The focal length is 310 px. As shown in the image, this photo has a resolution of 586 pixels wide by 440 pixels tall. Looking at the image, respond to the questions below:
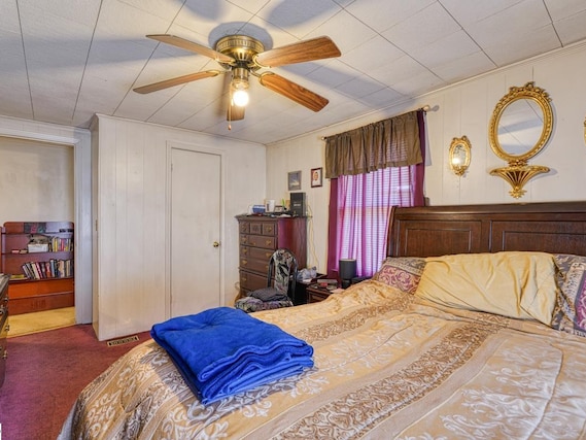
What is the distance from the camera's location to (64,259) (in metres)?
4.40

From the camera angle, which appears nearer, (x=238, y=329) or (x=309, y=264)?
(x=238, y=329)

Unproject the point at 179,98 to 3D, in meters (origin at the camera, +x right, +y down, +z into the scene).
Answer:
(-1.00, -1.06, 2.66)

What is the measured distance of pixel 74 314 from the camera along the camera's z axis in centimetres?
397

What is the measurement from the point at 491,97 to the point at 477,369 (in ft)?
6.37

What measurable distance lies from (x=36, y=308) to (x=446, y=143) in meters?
5.40

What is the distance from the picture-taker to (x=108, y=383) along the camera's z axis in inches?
48.5

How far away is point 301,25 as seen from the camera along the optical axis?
5.47ft

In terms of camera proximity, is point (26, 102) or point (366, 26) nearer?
point (366, 26)

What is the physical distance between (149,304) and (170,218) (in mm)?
1005

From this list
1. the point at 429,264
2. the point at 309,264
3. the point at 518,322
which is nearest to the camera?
the point at 518,322

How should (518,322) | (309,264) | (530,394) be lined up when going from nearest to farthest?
(530,394)
(518,322)
(309,264)

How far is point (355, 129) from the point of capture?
124 inches

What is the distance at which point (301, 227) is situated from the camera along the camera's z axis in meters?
3.73

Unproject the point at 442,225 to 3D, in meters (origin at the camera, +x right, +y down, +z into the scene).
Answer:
(1.15, 0.04, 2.44)

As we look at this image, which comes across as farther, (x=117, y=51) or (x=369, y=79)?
(x=369, y=79)

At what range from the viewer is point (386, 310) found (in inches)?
75.1

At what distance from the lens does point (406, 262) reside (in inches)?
94.0

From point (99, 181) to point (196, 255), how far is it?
1357mm

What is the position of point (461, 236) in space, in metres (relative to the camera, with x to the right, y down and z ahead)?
(1.24, 0.12, 2.33)

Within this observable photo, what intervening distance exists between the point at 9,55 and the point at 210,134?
83.3 inches

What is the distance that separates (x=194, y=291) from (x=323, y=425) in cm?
331

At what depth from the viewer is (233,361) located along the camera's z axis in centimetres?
97
